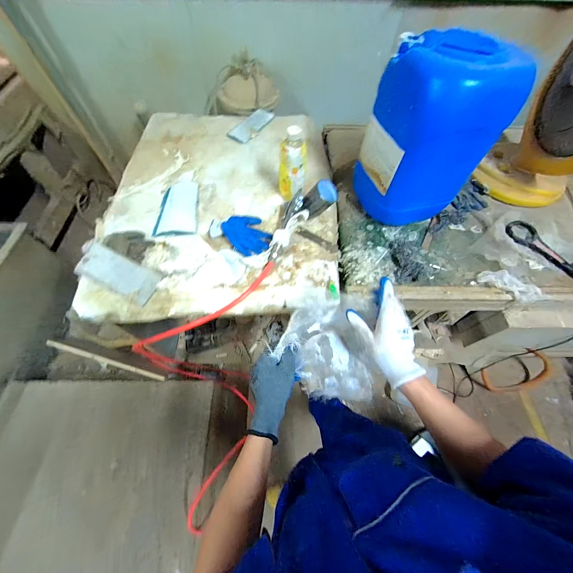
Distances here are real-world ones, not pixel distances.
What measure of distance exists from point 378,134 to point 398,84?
11.4 cm

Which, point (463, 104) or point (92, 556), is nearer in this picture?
point (463, 104)

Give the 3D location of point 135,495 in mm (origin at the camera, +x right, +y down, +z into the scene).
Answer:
(-605, 838, 1002)

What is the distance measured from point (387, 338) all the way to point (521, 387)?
5.361 feet

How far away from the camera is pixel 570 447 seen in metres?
1.354

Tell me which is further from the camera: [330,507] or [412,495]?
[330,507]

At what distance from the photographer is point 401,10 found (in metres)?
1.137

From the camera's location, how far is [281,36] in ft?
4.634

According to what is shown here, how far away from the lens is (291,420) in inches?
49.82

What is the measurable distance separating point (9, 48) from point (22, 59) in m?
0.057

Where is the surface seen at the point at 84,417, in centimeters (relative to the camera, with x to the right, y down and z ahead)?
(-91.6, 59.4, 113.7)

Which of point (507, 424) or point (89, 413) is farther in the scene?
point (507, 424)

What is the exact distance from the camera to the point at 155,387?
1.198 m

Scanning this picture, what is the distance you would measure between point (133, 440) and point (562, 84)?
6.799 feet

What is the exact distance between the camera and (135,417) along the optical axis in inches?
45.09

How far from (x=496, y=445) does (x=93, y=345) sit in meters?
1.913

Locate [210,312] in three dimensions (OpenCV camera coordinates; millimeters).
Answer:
(-208, 71, 686)

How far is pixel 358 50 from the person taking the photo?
132.7 cm

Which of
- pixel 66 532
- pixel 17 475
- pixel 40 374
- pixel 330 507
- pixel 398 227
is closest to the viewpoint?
pixel 330 507

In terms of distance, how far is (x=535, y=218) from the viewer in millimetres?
880

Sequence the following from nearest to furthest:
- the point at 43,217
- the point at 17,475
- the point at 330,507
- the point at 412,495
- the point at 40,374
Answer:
the point at 412,495 → the point at 330,507 → the point at 17,475 → the point at 40,374 → the point at 43,217

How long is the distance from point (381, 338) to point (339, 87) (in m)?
1.716

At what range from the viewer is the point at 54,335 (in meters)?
1.457
